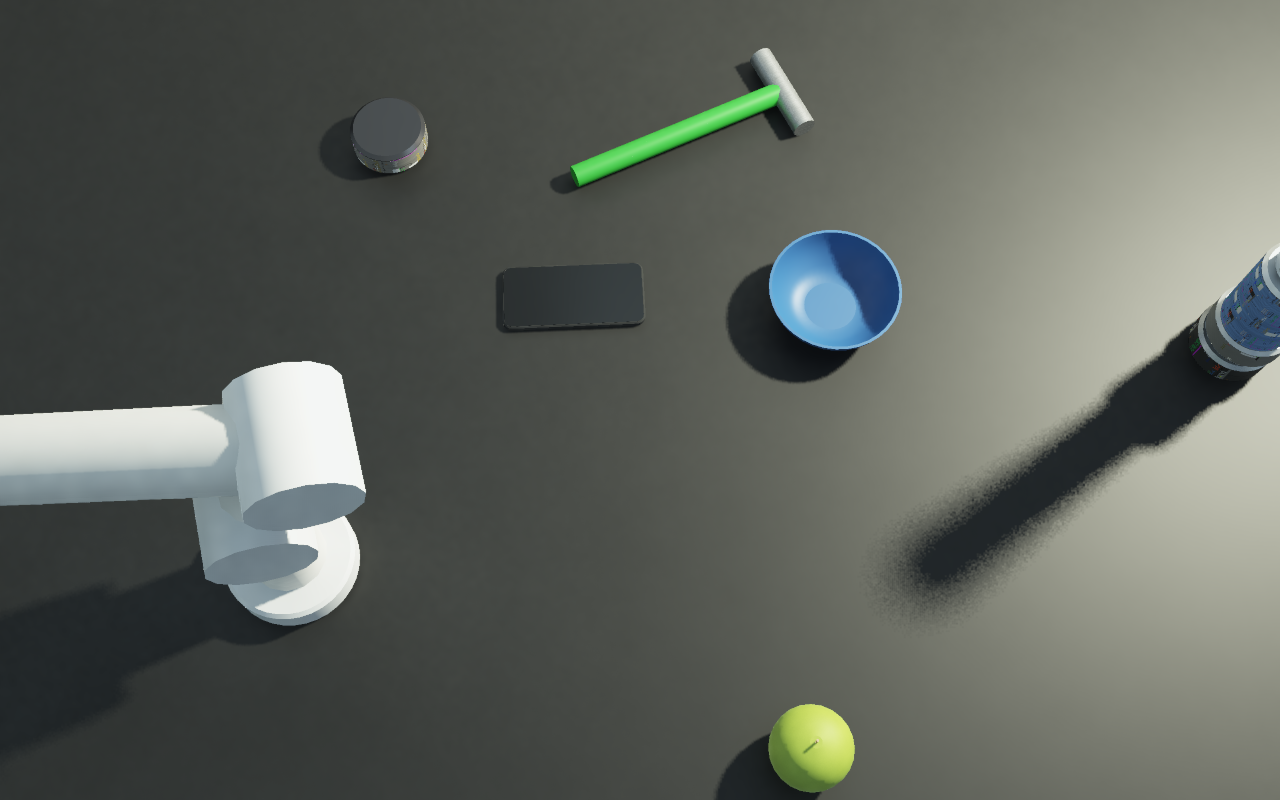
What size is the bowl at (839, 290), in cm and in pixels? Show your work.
True size ~ 14.2 cm
Edges: (769, 290), (901, 290)
Size in pixels = 901 - 769 = 132 px
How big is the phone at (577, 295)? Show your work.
True size ~ 15.6 cm
Edges: (502, 299), (643, 293)
Size in pixels = sqrt((643 - 502)**2 + (299 - 293)**2) = 141 px
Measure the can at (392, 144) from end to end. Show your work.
True size ~ 9.0 cm
Edges: (378, 98), (400, 171)
Size in pixels = sqrt((400 - 378)**2 + (171 - 98)**2) = 76 px
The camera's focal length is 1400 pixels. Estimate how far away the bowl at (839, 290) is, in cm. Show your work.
Depth = focal length * true size / size in pixels = 1400 * 14.2 / 132 = 150.6 cm
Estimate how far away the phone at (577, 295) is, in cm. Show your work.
Depth = focal length * true size / size in pixels = 1400 * 15.6 / 141 = 154.9 cm
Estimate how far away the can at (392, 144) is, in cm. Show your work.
Depth = focal length * true size / size in pixels = 1400 * 9.0 / 76 = 165.8 cm
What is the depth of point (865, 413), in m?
1.50
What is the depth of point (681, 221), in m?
1.58
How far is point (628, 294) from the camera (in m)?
1.54
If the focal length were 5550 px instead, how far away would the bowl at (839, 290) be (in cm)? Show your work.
Depth = focal length * true size / size in pixels = 5550 * 14.2 / 132 = 597.0 cm
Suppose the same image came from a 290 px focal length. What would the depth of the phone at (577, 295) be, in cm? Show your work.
Depth = focal length * true size / size in pixels = 290 * 15.6 / 141 = 32.1 cm
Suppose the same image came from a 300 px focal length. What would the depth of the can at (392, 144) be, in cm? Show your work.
Depth = focal length * true size / size in pixels = 300 * 9.0 / 76 = 35.5 cm
